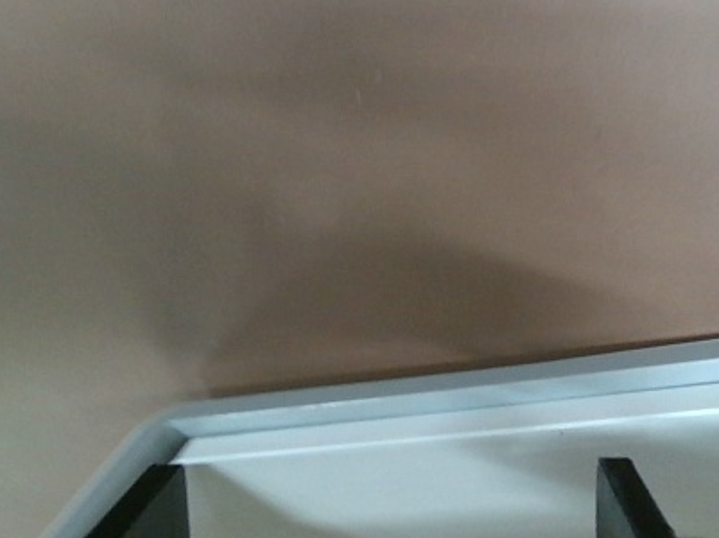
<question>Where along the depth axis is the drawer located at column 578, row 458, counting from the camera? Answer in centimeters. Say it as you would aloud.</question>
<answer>Twenty-one centimetres.</answer>
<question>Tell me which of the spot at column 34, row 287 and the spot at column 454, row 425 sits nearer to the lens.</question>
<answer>The spot at column 454, row 425.</answer>
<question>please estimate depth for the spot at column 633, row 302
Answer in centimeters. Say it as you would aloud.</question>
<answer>Twenty-one centimetres.</answer>
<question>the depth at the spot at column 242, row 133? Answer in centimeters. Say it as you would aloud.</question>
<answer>Twenty-two centimetres.</answer>
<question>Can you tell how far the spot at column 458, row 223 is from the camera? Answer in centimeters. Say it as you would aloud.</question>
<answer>Twenty-one centimetres.</answer>
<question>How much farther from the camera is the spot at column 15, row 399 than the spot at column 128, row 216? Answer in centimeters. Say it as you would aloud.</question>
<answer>Six centimetres.</answer>
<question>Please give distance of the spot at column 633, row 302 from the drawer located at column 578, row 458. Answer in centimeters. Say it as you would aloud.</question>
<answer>Five centimetres.</answer>
